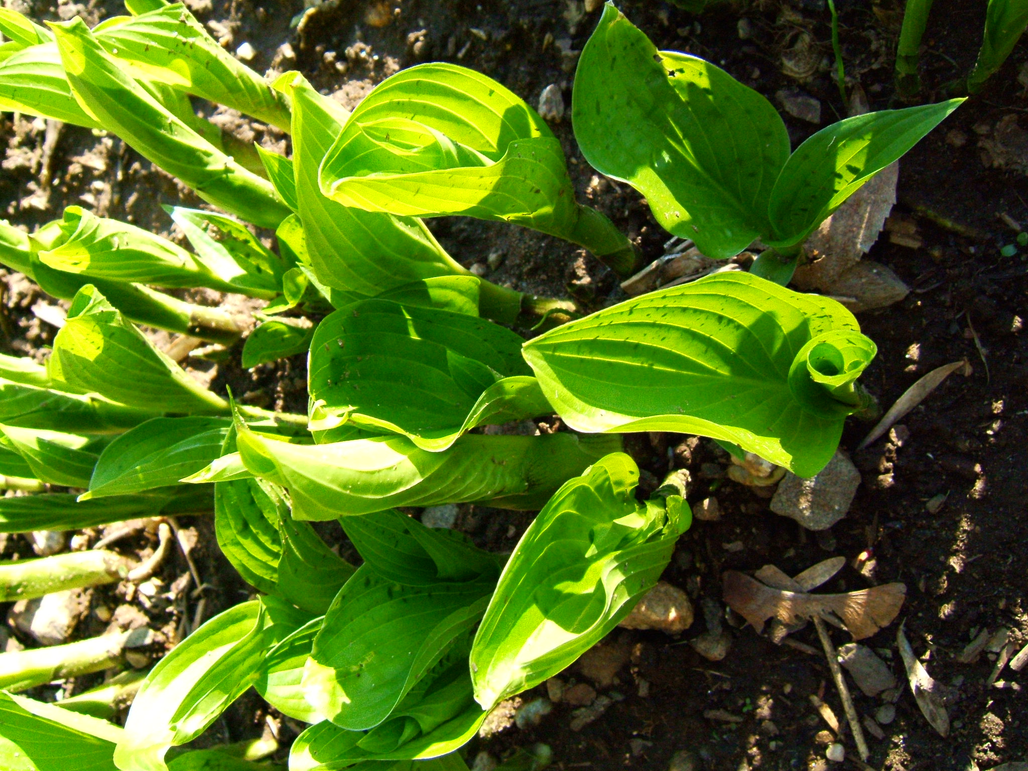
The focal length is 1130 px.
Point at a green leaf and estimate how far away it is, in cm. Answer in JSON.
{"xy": [418, 470], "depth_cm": 36.9}
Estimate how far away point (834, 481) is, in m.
0.436
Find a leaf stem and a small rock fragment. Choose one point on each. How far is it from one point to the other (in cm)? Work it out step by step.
Leaf stem: pixel (606, 242), depth ≈ 45.4 cm
Small rock fragment: pixel (818, 495), depth ≈ 43.6 cm
Gap in the image plane ≈ 12.8 cm
Depth gap = 45.4 - 43.6 = 1.8 cm
Straight-line distance = sqrt(gap in the image plane^2 + depth gap^2) = sqrt(12.8^2 + 1.8^2) = 12.9 cm
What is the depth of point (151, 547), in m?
0.580
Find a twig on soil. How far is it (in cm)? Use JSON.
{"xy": [842, 689], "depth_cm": 42.8}
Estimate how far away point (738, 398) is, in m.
0.374
